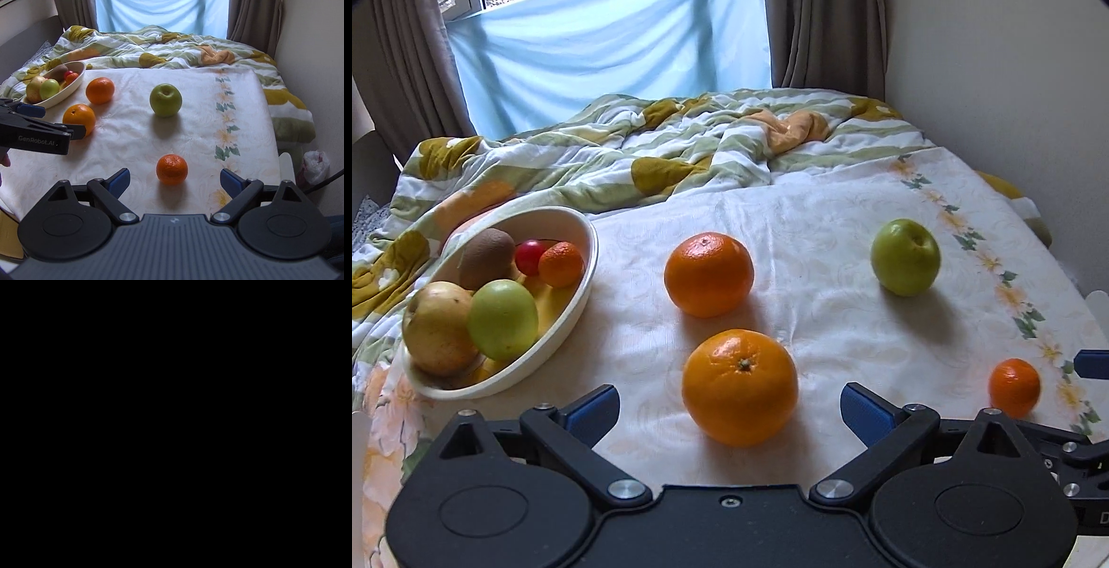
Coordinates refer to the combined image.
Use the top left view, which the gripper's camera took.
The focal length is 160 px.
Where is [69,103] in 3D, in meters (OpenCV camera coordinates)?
(-0.221, -0.061, 0.285)

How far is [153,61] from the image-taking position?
2.259 ft

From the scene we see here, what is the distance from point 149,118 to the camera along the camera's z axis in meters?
0.252

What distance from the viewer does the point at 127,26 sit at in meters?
1.282

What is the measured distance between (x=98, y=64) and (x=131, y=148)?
69.8 cm

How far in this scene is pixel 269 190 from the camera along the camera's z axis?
7.6cm

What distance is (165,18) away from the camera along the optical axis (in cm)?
119.6

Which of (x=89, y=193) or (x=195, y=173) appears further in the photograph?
(x=195, y=173)

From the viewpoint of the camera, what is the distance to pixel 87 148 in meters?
0.214

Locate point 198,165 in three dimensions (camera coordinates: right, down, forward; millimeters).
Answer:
(32, 43, 198)

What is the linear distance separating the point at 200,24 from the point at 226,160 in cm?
142.7

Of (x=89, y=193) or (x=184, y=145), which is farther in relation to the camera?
(x=184, y=145)

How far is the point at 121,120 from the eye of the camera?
0.816 feet

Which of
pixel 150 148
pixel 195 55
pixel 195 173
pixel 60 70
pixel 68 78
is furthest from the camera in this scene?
pixel 195 55

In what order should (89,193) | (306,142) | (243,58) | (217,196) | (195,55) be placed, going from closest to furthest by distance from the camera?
(89,193)
(217,196)
(306,142)
(195,55)
(243,58)

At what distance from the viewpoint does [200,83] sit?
0.316m

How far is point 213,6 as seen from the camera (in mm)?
1040

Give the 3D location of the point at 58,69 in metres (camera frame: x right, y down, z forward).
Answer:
(-0.307, -0.167, 0.319)

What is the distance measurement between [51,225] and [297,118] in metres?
0.549

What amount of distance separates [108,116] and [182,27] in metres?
1.367

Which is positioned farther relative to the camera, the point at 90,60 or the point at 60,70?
the point at 90,60

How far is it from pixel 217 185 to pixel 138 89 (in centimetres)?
22.8

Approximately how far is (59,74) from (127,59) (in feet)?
1.486
